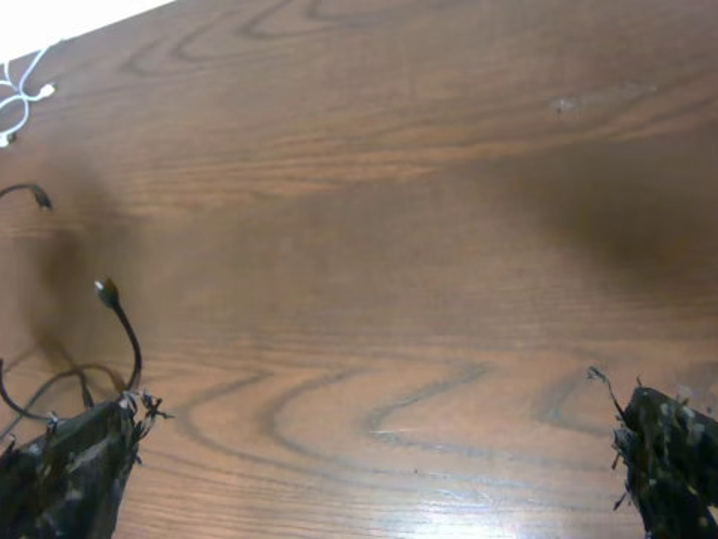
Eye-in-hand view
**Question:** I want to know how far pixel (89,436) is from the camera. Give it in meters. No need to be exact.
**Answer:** 0.08

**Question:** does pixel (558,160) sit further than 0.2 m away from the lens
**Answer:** yes

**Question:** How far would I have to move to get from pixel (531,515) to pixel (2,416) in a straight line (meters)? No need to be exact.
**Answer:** 0.57

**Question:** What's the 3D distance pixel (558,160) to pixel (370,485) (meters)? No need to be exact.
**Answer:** 0.31

